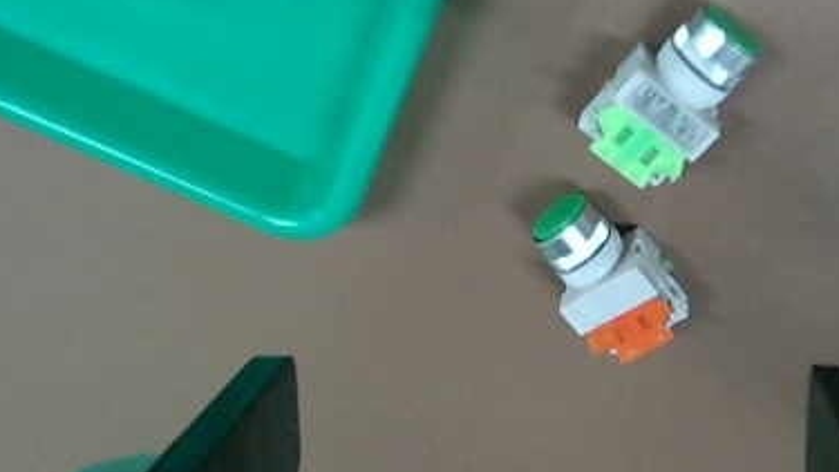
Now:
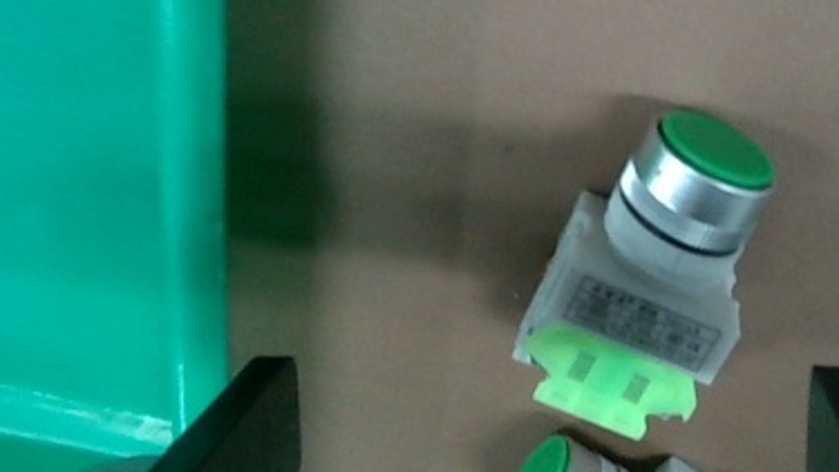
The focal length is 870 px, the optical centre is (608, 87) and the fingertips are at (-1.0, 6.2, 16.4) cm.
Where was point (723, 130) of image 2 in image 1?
[736, 23]
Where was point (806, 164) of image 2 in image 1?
[774, 57]
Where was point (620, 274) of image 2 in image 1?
[661, 85]
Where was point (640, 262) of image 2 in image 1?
[675, 81]
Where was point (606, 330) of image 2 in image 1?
[645, 116]
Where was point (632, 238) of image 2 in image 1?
[673, 66]
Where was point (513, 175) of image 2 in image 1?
[603, 20]
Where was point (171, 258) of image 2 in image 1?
[408, 2]
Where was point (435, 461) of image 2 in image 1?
[488, 197]
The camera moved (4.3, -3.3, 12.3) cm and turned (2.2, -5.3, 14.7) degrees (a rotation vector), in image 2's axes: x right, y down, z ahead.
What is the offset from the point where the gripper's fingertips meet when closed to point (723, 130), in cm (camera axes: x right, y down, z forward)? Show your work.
Match in image 1: (736, 23)
Lens distortion: small
With the camera's turn undone = (736, 23) rotated by (-2.2, 5.3, -14.7) degrees = (802, 14)
Parallax in y = 14 - 130 = -116 px
Pixels from centre = 14 - 87 = -73 px
Depth = (focal length * move down - pixels from centre * move ahead) / parallax = (870 * (-3.3) - (-73) * 12.3) / (-116) = (-2871 - (-897.9)) / (-116) = -1973.1 / (-116) = 17.0 cm
Right of the camera = (x - centre x) * depth / focal length = (723 - 608) * 17.0 / 870 = 2.2 cm
Down from the camera = (y - centre y) * depth / focal length = (130 - 87) * 17.0 / 870 = 0.8 cm
Offset = (right, down, depth) - fingertips = (2.2, 0.8, 17.0) - (-1.0, 6.2, 16.4) = (3.2, -5.4, 0.6) cm
Between the fingers? no
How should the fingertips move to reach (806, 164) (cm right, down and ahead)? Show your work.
Match in image 1: (774, 57)
Lens distortion: small
With the camera's turn undone = (774, 57) rotated by (-2.2, 5.3, -14.7) degrees = (849, 37)
Parallax in y = 37 - 164 = -127 px
Pixels from centre = 37 - 87 = -50 px
Depth = (focal length * move down - pixels from centre * move ahead) / parallax = (870 * (-3.3) - (-50) * 12.3) / (-127) = (-2871 - (-615)) / (-127) = -2256 / (-127) = 17.8 cm
Right of the camera = (x - centre x) * depth / focal length = (806 - 608) * 17.8 / 870 = 4.1 cm
Down from the camera = (y - centre y) * depth / focal length = (164 - 87) * 17.8 / 870 = 1.6 cm
Offset = (right, down, depth) - fingertips = (4.1, 1.6, 17.8) - (-1.0, 6.2, 16.4) = (5.1, -4.6, 1.4) cm
Between the fingers? no
